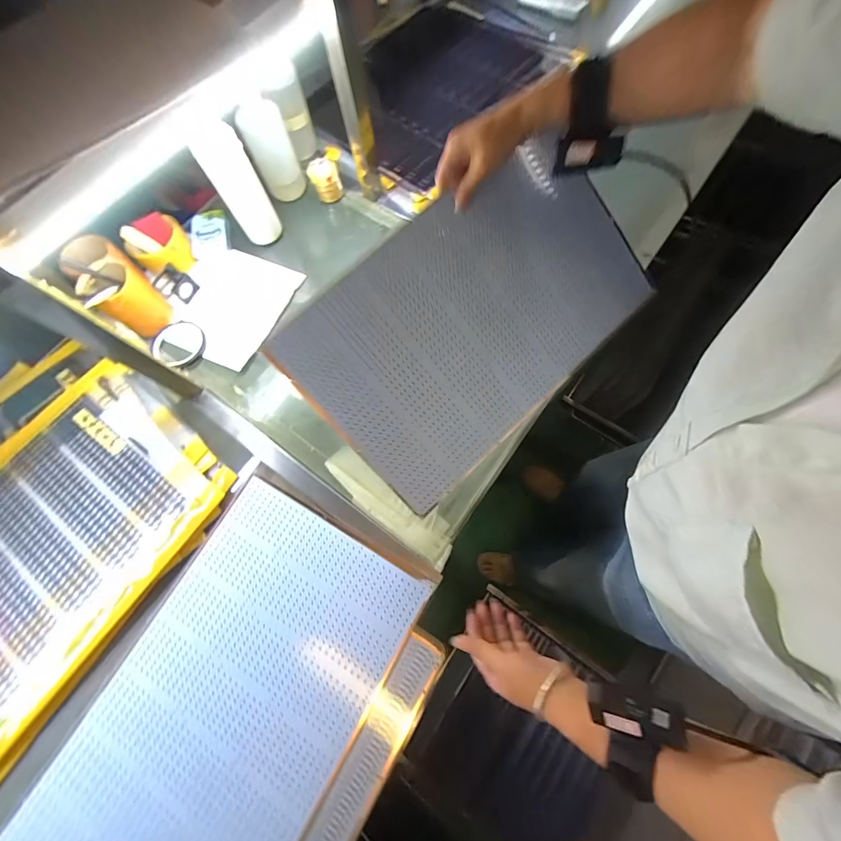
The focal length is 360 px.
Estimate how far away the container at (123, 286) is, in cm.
58.7
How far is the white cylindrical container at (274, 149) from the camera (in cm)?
65.5
